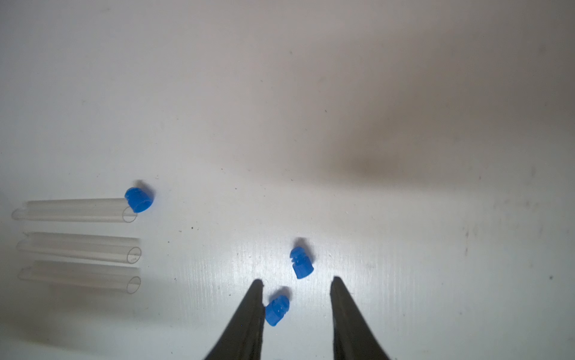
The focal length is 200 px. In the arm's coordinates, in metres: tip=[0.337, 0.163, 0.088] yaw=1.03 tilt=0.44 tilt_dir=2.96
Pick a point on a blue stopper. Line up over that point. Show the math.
Blue stopper: pixel (302, 263)
Spot straight below the gripper: (308, 234)
Offset right in the image ≈ -0.005 m
Offset up in the image ≈ -0.019 m
Image right, in the arm's axes = (cos(yaw), sin(yaw)) = (cos(1.03), sin(1.03)) = (0.515, 0.857)
Image up, in the arm's axes = (-sin(yaw), cos(yaw)) = (-0.857, 0.515)
Move = offset right × image right + offset up × image up = -0.005 × (0.515, 0.857) + (-0.019) × (-0.857, 0.515) = (0.014, -0.014) m
Target = tip + move = (0.337, 0.163) + (0.014, -0.014) = (0.351, 0.149) m
Length of the move = √(0.014² + (-0.014)²) = 0.01980 m
Already lined up (within 0.02 m)? 0.01980 < 0.02, so yes
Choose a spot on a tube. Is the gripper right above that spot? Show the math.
Tube: pixel (112, 249)
Spot straight below the gripper: (308, 234)
Offset right in the image ≈ -0.205 m
Offset up in the image ≈ -0.028 m
Image right, in the arm's axes = (cos(yaw), sin(yaw)) = (cos(1.03), sin(1.03)) = (0.515, 0.857)
Image up, in the arm's axes = (-sin(yaw), cos(yaw)) = (-0.857, 0.515)
Move = offset right × image right + offset up × image up = -0.205 × (0.515, 0.857) + (-0.028) × (-0.857, 0.515) = (-0.082, -0.190) m
Target = tip + move = (0.337, 0.163) + (-0.082, -0.190) = (0.255, -0.027) m
Length of the move = √((-0.082)² + (-0.190)²) = 0.207 m
Lined up (within 0.02 m)? 0.207 ≥ 0.02, so no
